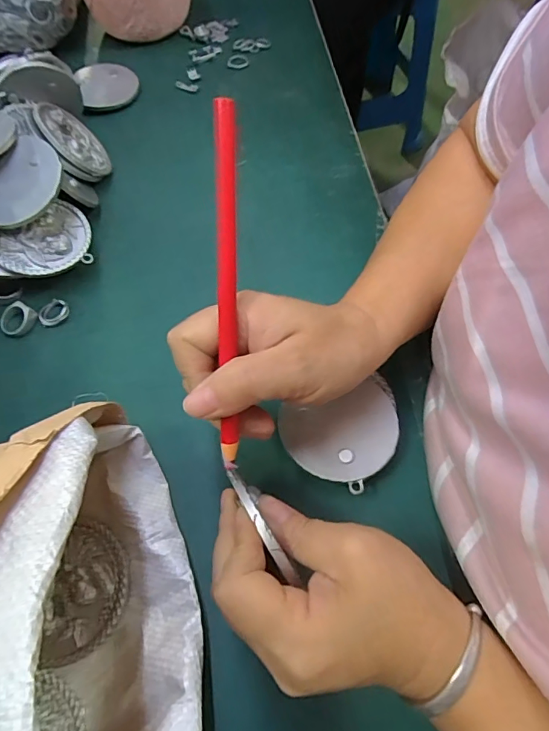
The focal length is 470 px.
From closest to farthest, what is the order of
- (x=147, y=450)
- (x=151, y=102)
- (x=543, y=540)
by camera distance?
(x=543, y=540)
(x=147, y=450)
(x=151, y=102)

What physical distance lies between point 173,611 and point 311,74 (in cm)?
51.1

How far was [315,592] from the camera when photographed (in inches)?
7.87

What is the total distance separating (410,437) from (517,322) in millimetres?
118

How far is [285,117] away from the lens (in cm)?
46.3

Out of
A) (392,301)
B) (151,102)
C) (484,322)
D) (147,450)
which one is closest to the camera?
(484,322)

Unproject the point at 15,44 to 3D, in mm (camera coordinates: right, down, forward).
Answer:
(-279, -347, 486)

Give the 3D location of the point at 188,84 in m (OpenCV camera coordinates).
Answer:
(-0.093, -0.303, 0.487)

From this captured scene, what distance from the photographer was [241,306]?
0.726ft

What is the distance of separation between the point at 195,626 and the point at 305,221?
12.35 inches

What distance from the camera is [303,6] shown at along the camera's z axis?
0.538 m

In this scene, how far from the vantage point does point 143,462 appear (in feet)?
0.979

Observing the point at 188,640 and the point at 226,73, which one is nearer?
the point at 188,640

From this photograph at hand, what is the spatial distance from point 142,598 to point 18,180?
0.301m

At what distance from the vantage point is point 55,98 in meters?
0.428

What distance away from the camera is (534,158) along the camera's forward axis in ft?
0.629

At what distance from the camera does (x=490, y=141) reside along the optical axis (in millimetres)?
260

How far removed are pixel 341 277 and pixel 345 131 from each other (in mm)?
176

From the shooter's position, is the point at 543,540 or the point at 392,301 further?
the point at 392,301

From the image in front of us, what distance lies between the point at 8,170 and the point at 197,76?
25.1cm

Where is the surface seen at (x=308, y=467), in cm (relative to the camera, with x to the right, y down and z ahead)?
(2.0, 6.1, 28.5)

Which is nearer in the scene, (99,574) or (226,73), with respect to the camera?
(99,574)

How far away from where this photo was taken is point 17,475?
0.612ft
